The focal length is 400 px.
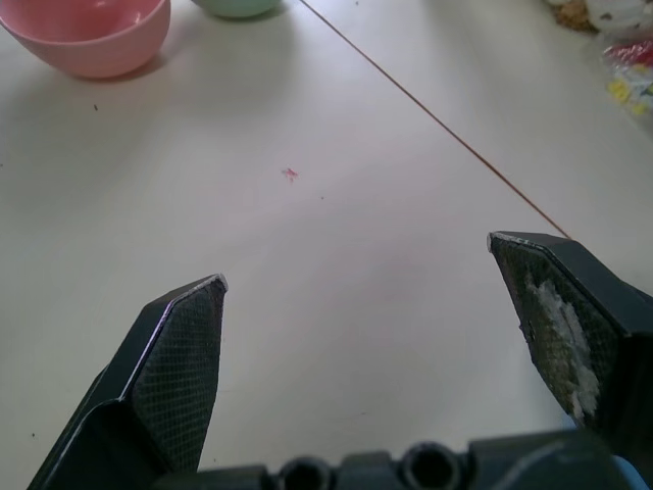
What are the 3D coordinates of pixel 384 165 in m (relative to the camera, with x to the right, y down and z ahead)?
(0.045, -0.057, 0.291)

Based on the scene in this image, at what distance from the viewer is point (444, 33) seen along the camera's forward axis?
0.371m

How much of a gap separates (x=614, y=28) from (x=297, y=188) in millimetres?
324

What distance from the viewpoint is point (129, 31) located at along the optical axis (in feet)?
0.935

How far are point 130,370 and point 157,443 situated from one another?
1.3 cm

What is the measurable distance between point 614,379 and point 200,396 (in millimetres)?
71

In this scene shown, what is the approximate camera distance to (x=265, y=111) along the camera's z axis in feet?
0.994

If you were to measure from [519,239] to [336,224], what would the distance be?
0.587 ft

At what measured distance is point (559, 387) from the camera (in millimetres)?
73

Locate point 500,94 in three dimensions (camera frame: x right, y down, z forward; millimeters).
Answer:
(154, -129, 342)

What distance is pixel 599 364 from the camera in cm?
6.2

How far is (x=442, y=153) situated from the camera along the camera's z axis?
0.304 m

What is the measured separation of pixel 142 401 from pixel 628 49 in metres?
0.445

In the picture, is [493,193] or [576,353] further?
[493,193]

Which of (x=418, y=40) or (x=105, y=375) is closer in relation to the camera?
(x=105, y=375)

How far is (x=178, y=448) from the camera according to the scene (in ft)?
0.224

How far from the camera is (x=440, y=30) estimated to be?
1.221ft

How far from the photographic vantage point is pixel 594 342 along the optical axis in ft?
0.206

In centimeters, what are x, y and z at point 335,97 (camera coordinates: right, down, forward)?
(1.1, -11.6, 31.6)
